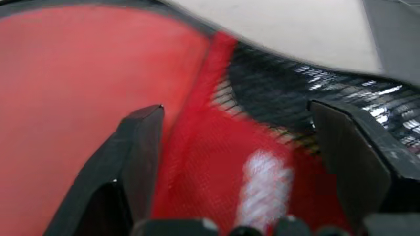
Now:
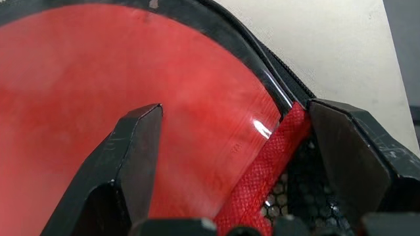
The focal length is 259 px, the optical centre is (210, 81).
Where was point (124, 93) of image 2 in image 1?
[152, 31]
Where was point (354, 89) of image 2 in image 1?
[335, 47]
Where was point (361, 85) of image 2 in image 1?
[341, 45]
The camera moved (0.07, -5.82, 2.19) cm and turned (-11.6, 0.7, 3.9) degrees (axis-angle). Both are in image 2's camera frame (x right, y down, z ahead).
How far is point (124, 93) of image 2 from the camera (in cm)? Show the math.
Match in image 1: (152, 31)
Lens distortion: small
Corrected for the turn = (152, 31) rotated by (11.6, -0.7, -3.9) degrees = (140, -22)
Shift in y = -22 - 93 = -115 px
Pixels from centre = -22 - 81 = -103 px
Depth = (focal length * move down - pixels from centre * move ahead) / shift = (259 * (-5.82) - (-103) * 2.19) / (-115) = (-1507.38 - (-225.57)) / (-115) = -1281.81 / (-115) = 11.1 cm
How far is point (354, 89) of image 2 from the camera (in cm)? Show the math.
Match in image 1: (335, 47)
Lens distortion: small
Corrected for the turn = (335, 47) rotated by (11.6, -0.7, -3.9) degrees = (333, -17)
Shift in y = -17 - 89 = -106 px
Pixels from centre = -17 - 81 = -98 px
Depth = (focal length * move down - pixels from centre * move ahead) / shift = (259 * (-5.82) - (-98) * 2.19) / (-106) = (-1507.38 - (-214.62)) / (-106) = -1292.76 / (-106) = 12.2 cm
